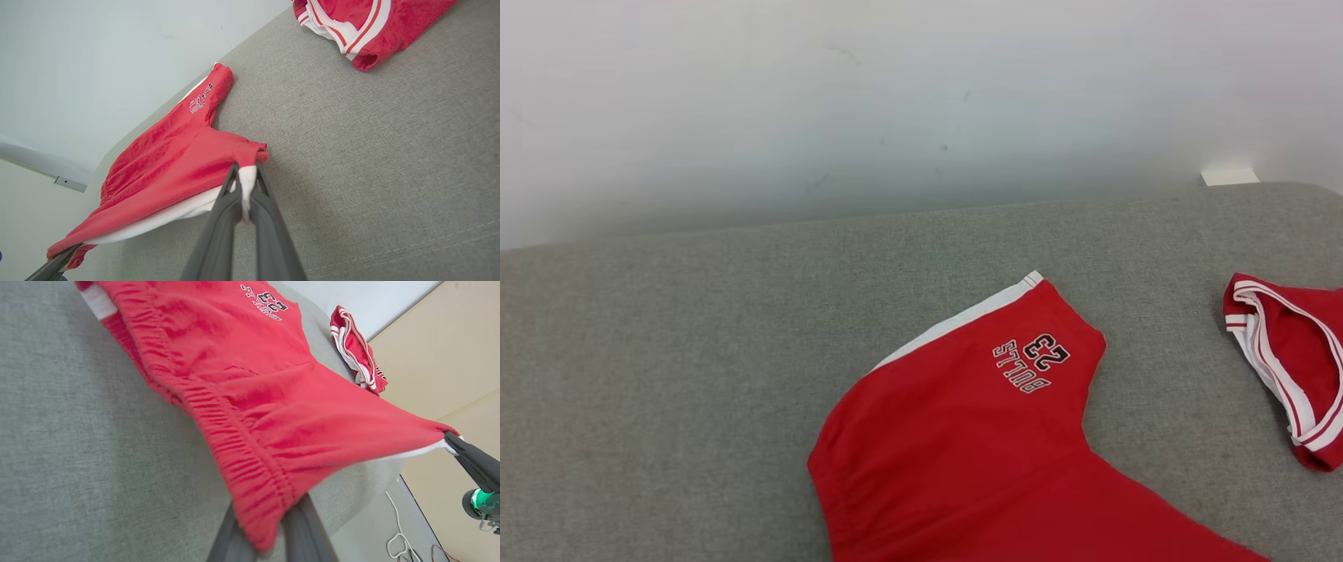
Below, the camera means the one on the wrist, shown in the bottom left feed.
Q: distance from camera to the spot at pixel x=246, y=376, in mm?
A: Roughly 160 mm from the viewpoint.
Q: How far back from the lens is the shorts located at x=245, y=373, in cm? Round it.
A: That's 16 cm.
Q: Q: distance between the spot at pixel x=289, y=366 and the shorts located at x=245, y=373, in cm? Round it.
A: Just about 6 cm.
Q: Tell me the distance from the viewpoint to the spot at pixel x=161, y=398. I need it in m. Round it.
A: It's roughly 0.17 m from the lens.
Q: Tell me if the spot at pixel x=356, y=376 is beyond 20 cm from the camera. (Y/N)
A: Y
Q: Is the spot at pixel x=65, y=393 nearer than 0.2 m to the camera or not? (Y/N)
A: Y
